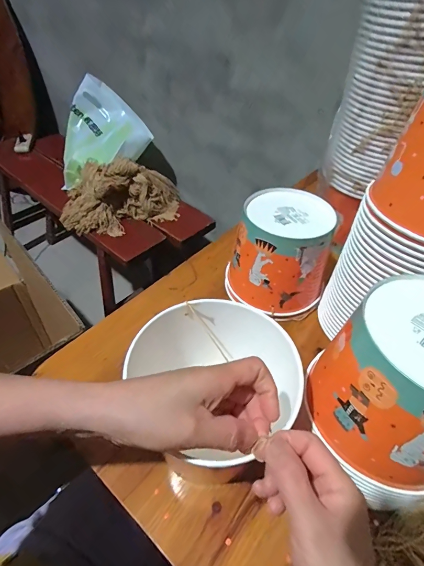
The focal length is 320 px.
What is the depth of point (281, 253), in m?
0.431
